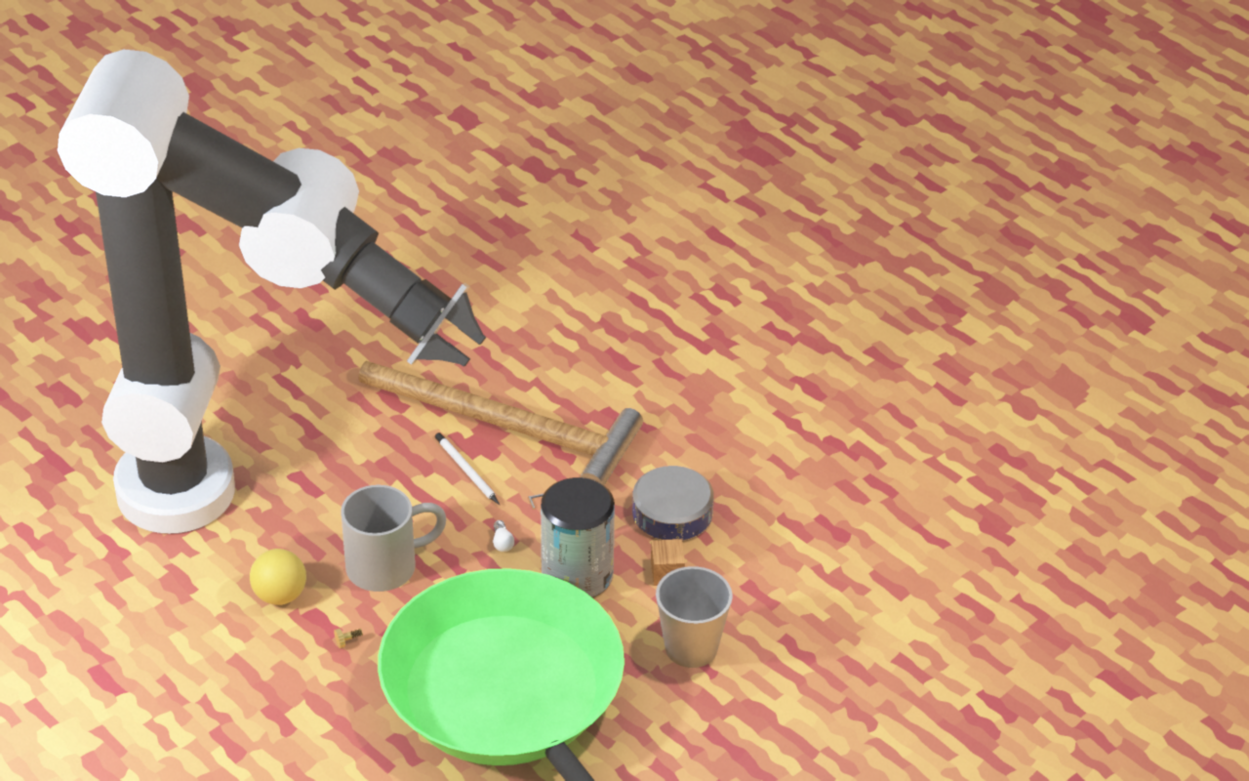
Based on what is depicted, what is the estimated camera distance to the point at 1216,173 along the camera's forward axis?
321.2 centimetres

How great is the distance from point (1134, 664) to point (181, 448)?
98.3 cm

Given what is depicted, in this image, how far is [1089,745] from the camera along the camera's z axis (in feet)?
8.381

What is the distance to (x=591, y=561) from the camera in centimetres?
264.5

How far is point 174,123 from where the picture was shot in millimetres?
2447

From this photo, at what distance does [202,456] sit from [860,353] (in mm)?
748

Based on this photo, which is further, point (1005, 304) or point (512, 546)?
point (1005, 304)

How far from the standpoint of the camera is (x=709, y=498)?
2744 millimetres

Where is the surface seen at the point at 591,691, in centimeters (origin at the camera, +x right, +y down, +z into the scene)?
(-3.2, 29.6, 259.0)

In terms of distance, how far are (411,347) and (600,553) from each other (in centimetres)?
43.8

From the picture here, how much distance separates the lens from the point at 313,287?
303.3cm

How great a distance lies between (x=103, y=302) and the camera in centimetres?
300.9

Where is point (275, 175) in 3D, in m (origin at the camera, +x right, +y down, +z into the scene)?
(-0.336, -0.207, 2.531)

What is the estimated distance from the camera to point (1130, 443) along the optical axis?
2863 mm

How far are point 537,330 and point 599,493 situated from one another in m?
0.390

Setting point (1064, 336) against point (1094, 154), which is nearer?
point (1064, 336)

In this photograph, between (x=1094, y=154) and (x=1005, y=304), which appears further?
(x=1094, y=154)
